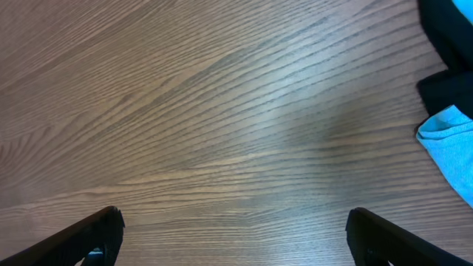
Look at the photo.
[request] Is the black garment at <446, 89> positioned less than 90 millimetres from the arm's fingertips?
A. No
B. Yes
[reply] A.
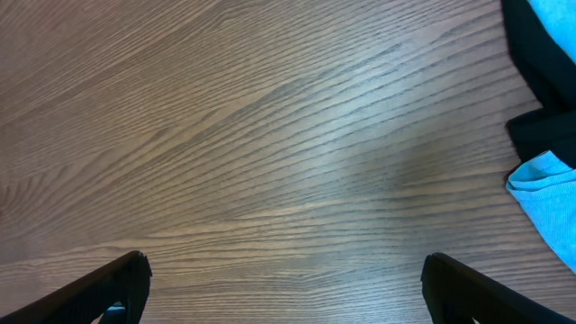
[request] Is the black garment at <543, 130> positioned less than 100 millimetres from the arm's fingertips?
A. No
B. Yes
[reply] A.
